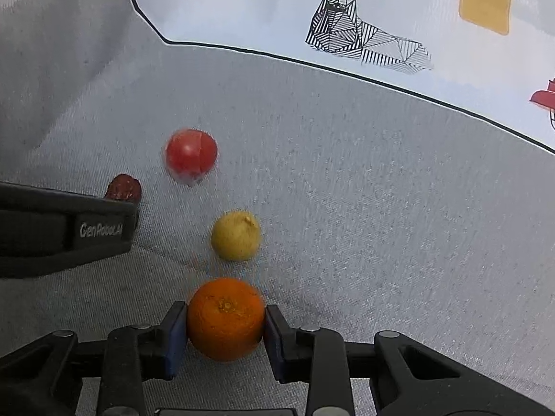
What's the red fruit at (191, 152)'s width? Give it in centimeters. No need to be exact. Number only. 3
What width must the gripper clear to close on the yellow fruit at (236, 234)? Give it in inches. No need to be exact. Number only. 1
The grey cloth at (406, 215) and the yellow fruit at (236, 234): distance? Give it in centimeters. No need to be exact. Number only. 11
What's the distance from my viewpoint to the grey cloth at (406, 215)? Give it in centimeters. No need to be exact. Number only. 20
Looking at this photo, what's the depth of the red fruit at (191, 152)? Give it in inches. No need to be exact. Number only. 8
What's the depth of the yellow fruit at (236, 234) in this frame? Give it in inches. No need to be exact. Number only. 7
